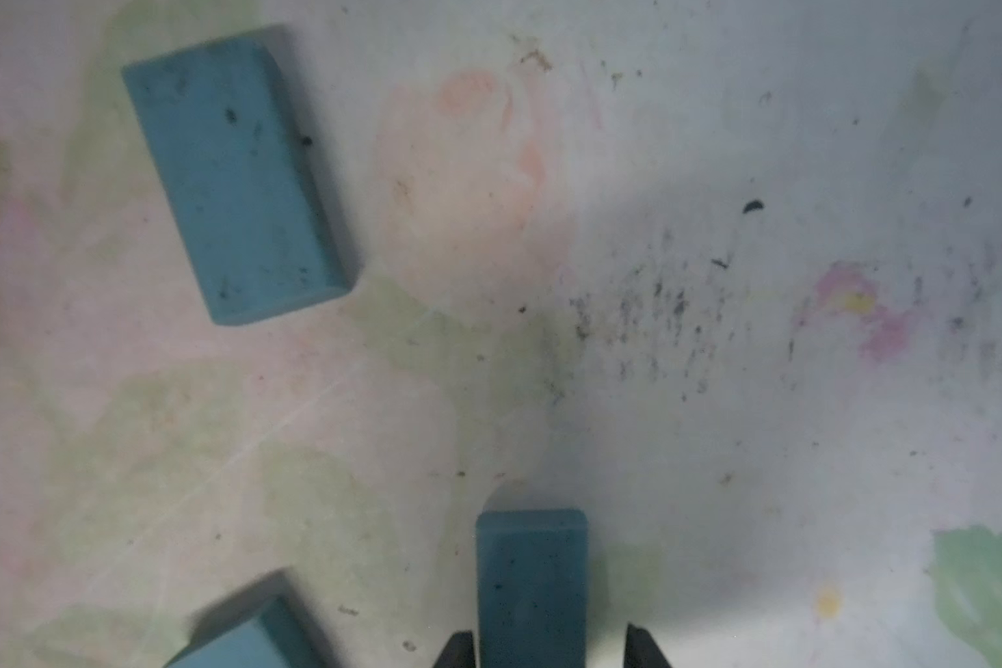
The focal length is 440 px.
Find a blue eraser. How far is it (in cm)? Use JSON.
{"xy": [210, 98], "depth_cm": 8.0}
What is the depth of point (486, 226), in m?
0.096
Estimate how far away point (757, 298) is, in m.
0.102
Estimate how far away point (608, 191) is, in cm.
9.7
